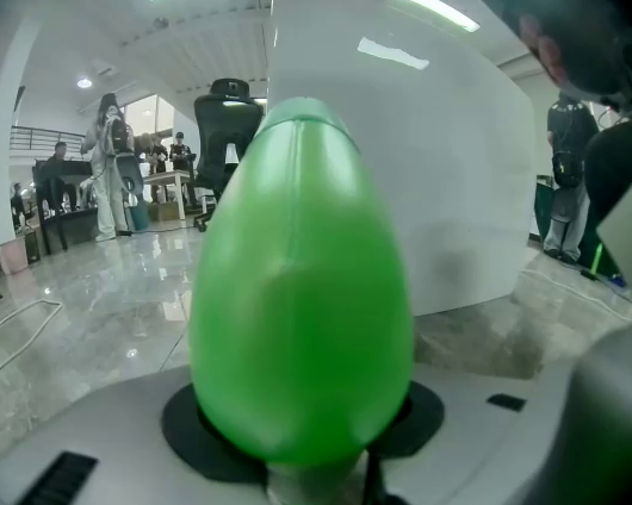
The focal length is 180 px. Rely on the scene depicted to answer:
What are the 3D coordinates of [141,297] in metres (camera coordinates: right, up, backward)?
(-0.461, -0.117, -0.347)

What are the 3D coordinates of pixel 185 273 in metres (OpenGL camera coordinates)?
(-0.424, -0.066, -0.499)

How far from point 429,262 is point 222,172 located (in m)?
1.374

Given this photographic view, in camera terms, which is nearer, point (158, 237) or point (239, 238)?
point (239, 238)

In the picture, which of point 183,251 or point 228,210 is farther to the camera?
point 183,251

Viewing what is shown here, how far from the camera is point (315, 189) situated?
0.359 ft

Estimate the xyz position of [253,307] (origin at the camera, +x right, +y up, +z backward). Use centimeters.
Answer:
(-3.9, -3.5, -10.5)

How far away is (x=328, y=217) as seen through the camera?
0.351 ft

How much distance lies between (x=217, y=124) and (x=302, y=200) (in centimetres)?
147.1

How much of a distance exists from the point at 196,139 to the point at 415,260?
21.113 ft

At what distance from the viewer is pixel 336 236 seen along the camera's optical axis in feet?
0.346

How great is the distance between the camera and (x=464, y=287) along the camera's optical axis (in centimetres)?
31.7

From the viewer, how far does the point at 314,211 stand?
110mm

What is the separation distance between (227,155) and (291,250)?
4.663 ft

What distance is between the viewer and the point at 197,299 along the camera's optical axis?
108 mm

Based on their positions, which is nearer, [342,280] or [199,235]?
[342,280]

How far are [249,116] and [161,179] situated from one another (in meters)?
2.166

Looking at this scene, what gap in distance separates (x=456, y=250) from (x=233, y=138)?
1.480m

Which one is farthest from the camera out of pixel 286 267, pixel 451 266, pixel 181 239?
pixel 181 239

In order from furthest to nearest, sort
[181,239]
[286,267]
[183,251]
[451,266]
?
[181,239] > [183,251] > [451,266] > [286,267]

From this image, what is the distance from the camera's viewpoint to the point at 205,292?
10.7 centimetres

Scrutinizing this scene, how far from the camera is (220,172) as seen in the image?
3.764ft

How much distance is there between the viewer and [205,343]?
103 mm
